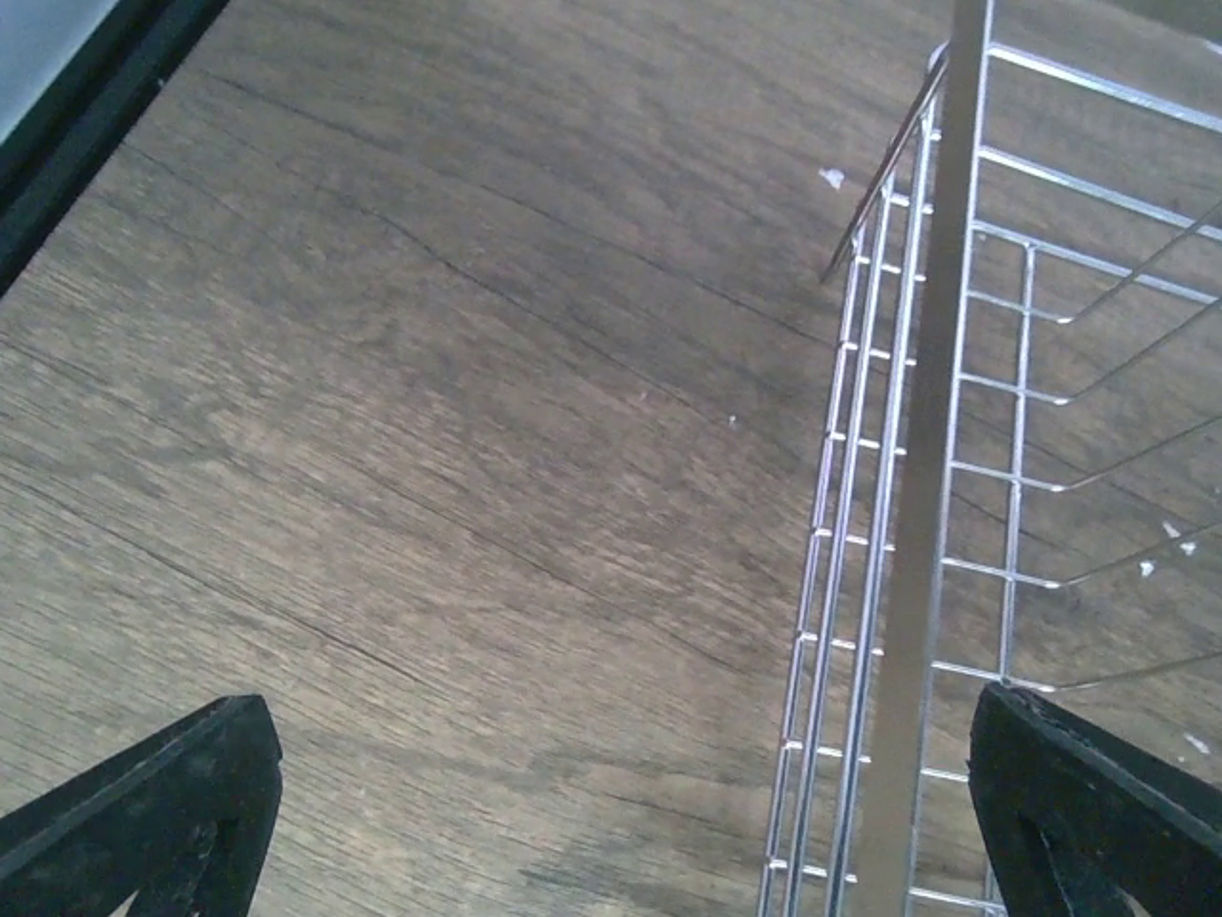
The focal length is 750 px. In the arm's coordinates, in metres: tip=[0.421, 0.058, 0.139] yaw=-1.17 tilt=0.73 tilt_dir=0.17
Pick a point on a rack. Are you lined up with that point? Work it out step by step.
Rack: at (1016, 488)
Where the gripper would land if lowered straight down: (532, 703)
Error right in the picture: about 0.169 m
Error up in the picture: about 0.070 m
Picture right, in the arm's axes = (cos(yaw), sin(yaw)) = (cos(-1.17), sin(-1.17)) = (0.390, -0.921)
Picture up, in the arm's axes = (-sin(yaw), cos(yaw)) = (0.921, 0.390)
Move = error right * picture right + error up * picture up = 0.169 * (0.390, -0.921) + 0.070 * (0.921, 0.390) = (0.130, -0.128) m
Target = tip + move = (0.421, 0.058) + (0.130, -0.128) = (0.551, -0.070) m
Length of the move = sqrt(0.130^2 + (-0.128)^2) = 0.182 m
Lined up (within 0.02 m)? 0.182 >= 0.02, so no
